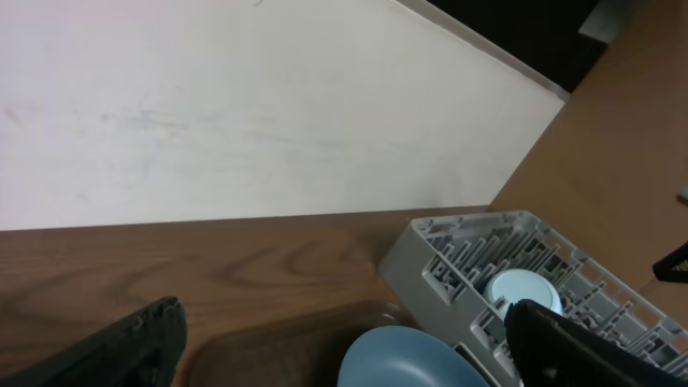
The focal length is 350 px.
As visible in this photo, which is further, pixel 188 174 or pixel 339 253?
pixel 339 253

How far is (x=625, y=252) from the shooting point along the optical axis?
844mm

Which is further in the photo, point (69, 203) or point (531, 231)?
point (531, 231)

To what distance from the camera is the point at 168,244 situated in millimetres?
439

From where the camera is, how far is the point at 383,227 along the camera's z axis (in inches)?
27.72

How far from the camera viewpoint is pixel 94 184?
39.4 cm

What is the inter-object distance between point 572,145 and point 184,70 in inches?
37.51

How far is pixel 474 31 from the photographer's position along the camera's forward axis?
2.108ft

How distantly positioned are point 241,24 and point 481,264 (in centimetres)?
60.2

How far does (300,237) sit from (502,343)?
1.056 ft

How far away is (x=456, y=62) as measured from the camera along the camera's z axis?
2.023 ft

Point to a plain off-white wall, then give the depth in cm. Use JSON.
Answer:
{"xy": [215, 108], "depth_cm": 42.3}

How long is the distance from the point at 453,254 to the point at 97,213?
56.3 cm

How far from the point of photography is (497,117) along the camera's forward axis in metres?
0.802

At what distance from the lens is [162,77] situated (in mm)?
371

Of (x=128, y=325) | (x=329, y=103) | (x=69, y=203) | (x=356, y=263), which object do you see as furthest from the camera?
(x=356, y=263)

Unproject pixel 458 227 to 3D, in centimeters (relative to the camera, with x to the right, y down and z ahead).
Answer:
(20.6, 6.3, 64.6)

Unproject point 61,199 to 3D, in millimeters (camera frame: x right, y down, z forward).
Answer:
(-316, 7, 383)
